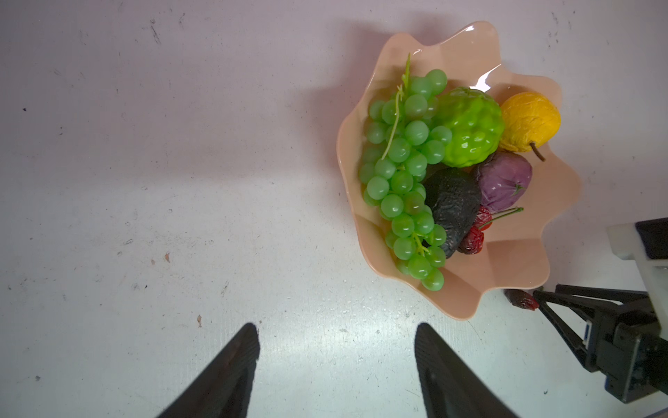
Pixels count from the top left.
The fruit bowl @ (513, 261), left of the hand or right of it? Answer: right
How far ahead along the tool axis is the fruit bowl @ (513, 261) from the TCP? In m, please. Round it. Number only. Answer: 0.13
